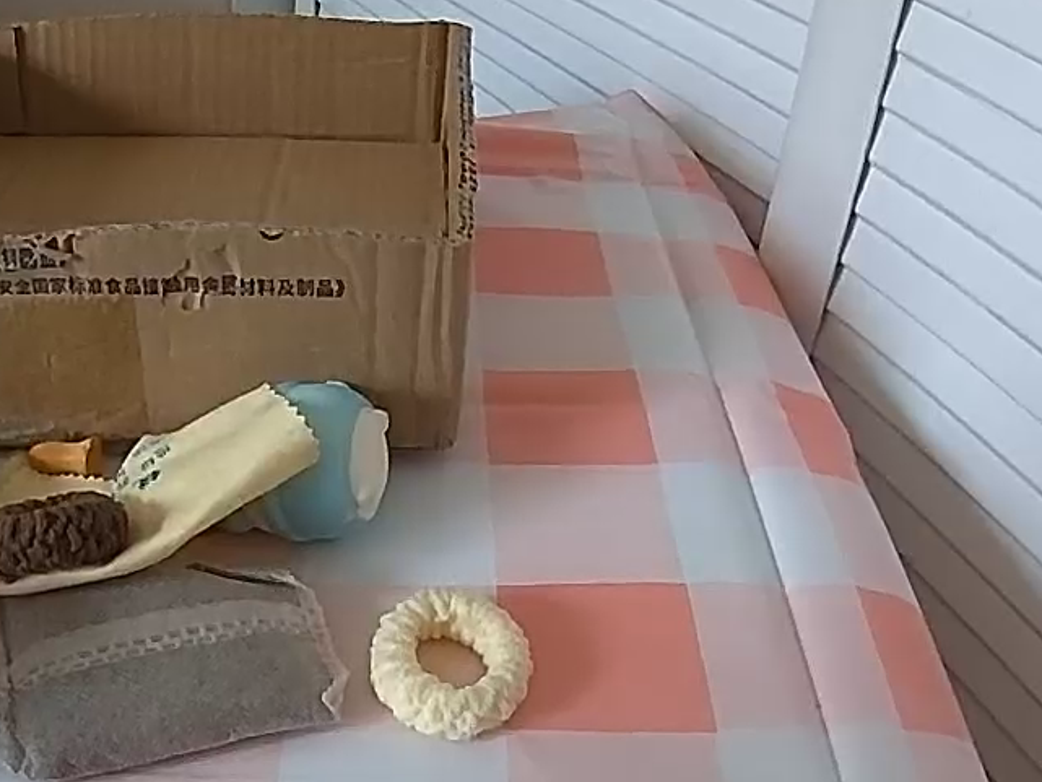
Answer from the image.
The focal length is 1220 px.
If the camera had to face the cardboard box at x=23, y=252 squarely, which way would it rotate, right or left?
Answer:
Left.
Would the cardboard box at x=23, y=252 appear on the left or right if this photo were shown mirrored?
Answer:
Right.
